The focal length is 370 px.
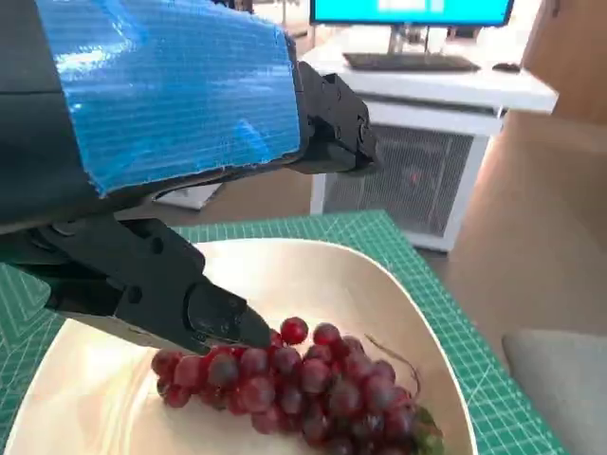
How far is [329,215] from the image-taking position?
0.478 meters

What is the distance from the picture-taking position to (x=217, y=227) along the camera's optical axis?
0.443 m

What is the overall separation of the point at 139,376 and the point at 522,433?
26.0cm

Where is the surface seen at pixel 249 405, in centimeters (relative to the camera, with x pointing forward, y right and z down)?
(21.4, -3.0, 10.1)

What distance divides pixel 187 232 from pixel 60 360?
0.231m

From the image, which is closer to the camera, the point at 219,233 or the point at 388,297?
the point at 388,297

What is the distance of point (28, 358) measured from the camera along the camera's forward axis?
277 mm

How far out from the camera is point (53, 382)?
0.661 feet

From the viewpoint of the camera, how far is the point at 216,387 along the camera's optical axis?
224 millimetres

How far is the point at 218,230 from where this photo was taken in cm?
43.7

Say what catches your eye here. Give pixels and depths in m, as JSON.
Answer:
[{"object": "grapes", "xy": [304, 384], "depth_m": 0.217}]

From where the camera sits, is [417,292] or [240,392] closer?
[240,392]

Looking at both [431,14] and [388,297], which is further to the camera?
[431,14]

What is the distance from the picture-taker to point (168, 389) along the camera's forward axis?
0.235 m

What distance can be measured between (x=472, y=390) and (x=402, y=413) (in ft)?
0.306

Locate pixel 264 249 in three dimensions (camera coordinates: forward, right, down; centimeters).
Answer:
(31.8, -3.2, 1.7)

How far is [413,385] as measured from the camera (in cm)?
24.0

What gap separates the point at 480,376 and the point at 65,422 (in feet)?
0.904
